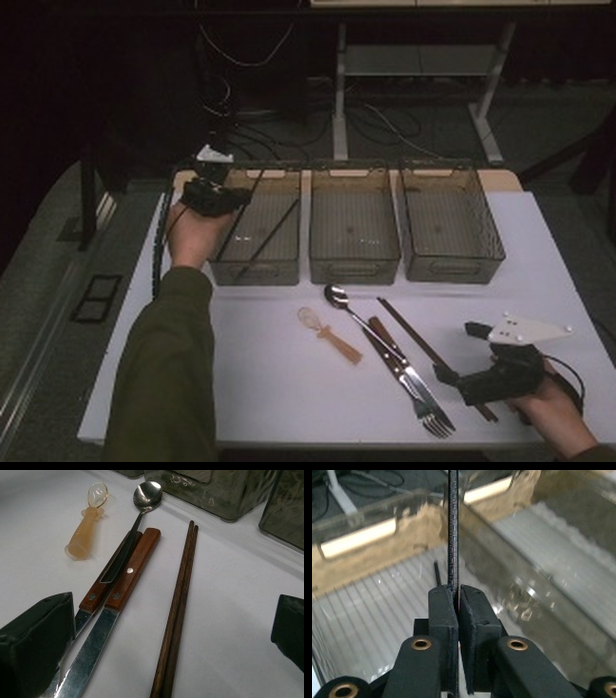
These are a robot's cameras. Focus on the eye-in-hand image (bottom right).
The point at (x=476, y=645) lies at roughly 3 in from the camera.
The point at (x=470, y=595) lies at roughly 4 in from the camera.
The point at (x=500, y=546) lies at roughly 9 in from the camera.
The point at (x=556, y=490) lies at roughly 14 in from the camera.
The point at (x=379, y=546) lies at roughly 10 in from the camera.
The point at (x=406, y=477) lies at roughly 62 in from the camera.
